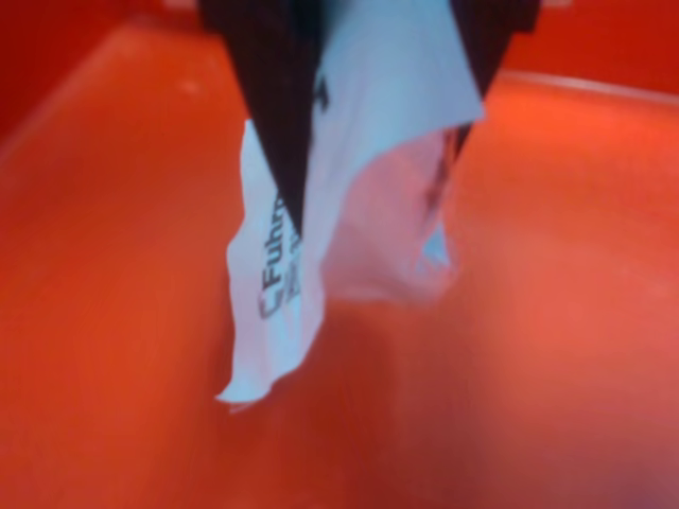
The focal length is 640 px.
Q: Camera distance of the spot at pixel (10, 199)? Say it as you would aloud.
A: Nineteen centimetres
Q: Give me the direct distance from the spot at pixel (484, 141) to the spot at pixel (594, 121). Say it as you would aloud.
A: Four centimetres
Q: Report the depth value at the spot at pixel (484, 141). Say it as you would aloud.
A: Twenty centimetres
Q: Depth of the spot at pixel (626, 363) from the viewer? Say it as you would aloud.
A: Fifteen centimetres
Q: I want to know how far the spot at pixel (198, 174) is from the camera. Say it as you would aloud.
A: Twenty centimetres
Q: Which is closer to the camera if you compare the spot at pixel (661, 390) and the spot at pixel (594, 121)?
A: The spot at pixel (661, 390)
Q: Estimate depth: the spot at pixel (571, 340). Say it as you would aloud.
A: Sixteen centimetres
